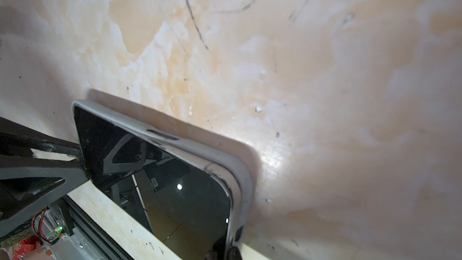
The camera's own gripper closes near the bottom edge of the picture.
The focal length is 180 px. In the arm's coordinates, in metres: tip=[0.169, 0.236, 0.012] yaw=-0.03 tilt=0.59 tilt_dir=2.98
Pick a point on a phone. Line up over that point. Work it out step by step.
Phone: at (182, 185)
Where the gripper would land: (233, 238)
Gap right in the picture ≈ -0.028 m
Gap up in the picture ≈ 0.028 m
Picture right, in the arm's axes = (cos(yaw), sin(yaw)) = (cos(-0.03), sin(-0.03)) = (1.000, -0.030)
Picture up, in the arm's axes = (-sin(yaw), cos(yaw)) = (0.030, 1.000)
Move = gap right · picture right + gap up · picture up = -0.028 · (1.000, -0.030) + 0.028 · (0.030, 1.000) = (-0.027, 0.029) m
Goal = tip + move = (0.169, 0.236) + (-0.027, 0.029) = (0.142, 0.265) m
Length of the move = √((-0.027)² + 0.029²) = 0.040 m
Already lined up (within 0.02 m)? 0.040 ≥ 0.02, so no
